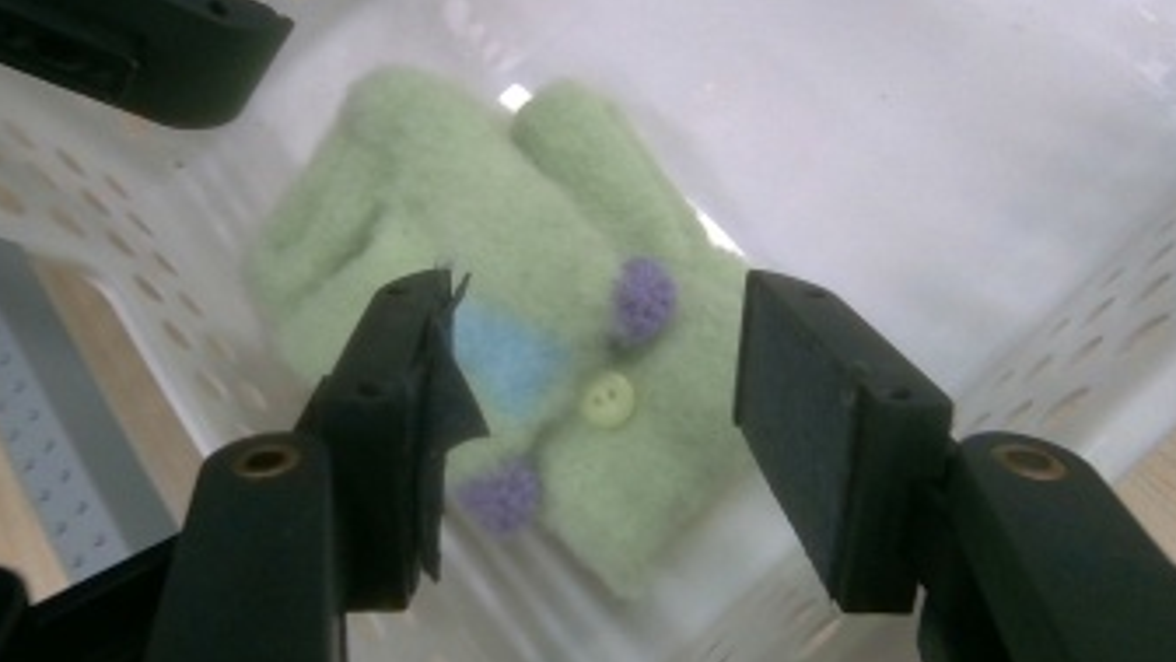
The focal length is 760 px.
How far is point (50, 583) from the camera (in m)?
0.20
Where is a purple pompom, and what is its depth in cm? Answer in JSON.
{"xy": [645, 302], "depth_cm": 14.0}
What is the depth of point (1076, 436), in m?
0.09
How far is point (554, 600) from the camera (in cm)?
16.9
